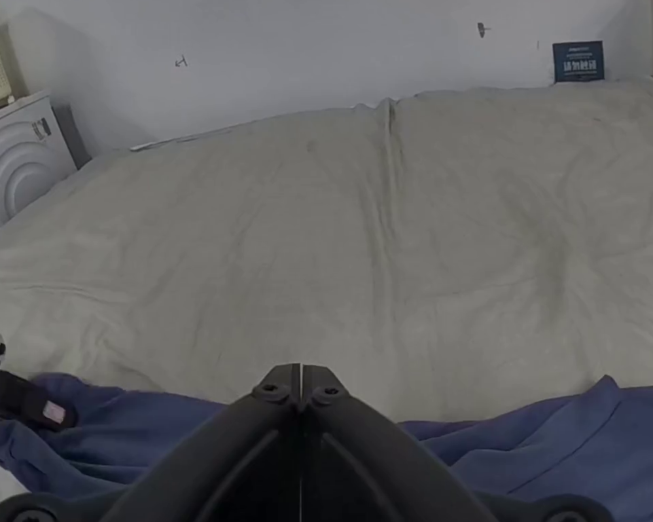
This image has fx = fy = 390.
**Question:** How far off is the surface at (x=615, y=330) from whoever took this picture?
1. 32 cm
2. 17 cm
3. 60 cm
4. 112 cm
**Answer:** 1

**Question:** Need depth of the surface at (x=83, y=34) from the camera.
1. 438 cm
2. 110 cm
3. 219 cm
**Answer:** 2

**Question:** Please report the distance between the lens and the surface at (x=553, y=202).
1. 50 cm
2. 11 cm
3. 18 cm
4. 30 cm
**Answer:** 1

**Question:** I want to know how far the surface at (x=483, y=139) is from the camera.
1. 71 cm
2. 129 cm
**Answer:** 1

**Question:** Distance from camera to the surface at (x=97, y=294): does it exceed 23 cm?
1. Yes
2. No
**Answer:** 1

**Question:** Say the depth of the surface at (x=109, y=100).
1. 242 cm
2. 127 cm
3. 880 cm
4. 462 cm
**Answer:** 2

